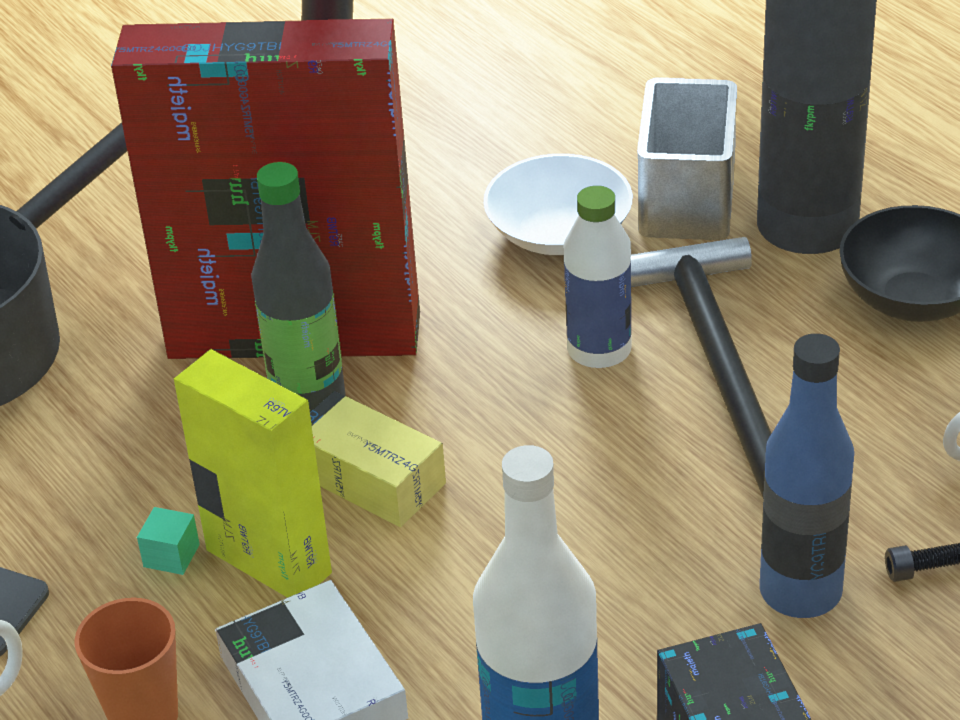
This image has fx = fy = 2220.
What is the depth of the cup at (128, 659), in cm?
146.4
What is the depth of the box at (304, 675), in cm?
153.3
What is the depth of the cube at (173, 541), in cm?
174.7
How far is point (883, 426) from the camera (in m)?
1.732
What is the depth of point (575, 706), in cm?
139.0
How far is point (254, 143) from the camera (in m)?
1.684
